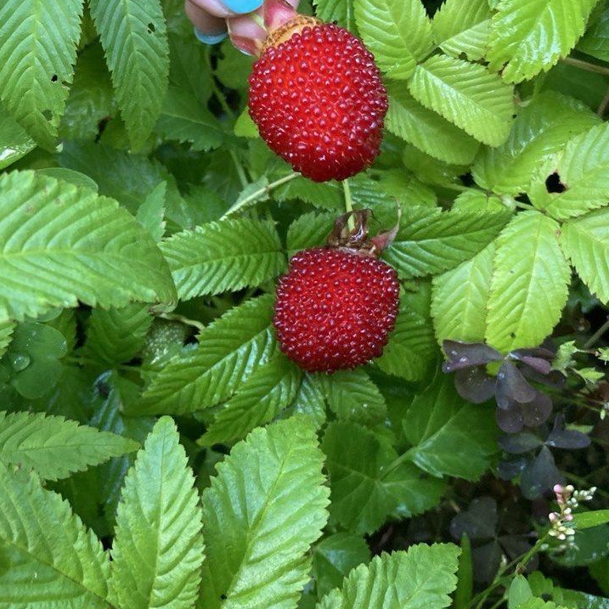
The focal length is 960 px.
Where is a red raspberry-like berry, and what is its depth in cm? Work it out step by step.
Position in the image: (318, 98)
Edges: (290, 21), (347, 176)
Size in the image = √((347 - 290)² + (176 - 21)²) = 165 px
True size ≈ 3.1 cm
Depth = focal length · true size / size in the image = 960 · 3.1 / 165 = 18.0 cm
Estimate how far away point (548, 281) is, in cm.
19.6
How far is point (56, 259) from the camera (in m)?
0.140
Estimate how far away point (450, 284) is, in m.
0.202
